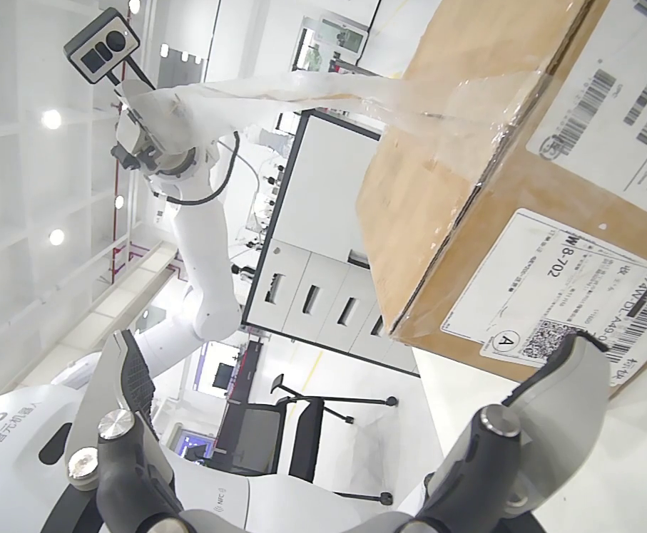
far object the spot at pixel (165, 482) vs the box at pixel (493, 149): the box at pixel (493, 149)
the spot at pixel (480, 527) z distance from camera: 5.9 centimeters
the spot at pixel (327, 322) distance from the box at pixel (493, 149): 98.1 centimeters
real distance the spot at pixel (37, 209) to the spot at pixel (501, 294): 519.5 centimeters
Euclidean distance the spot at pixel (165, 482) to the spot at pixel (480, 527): 6.5 centimeters
